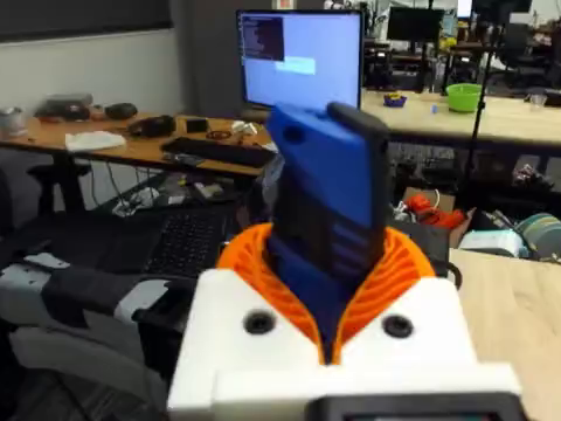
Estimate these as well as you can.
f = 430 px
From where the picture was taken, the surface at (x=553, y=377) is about 1.9 feet away.
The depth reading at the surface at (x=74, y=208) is 6.9 feet.
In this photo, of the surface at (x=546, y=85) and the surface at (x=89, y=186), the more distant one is the surface at (x=546, y=85).
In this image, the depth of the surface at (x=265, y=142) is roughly 5.8 feet.
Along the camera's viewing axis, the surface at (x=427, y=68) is 15.0 feet out.
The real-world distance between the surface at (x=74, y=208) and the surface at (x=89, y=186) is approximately 2.1 feet.
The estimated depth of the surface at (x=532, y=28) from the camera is 19.3 feet.
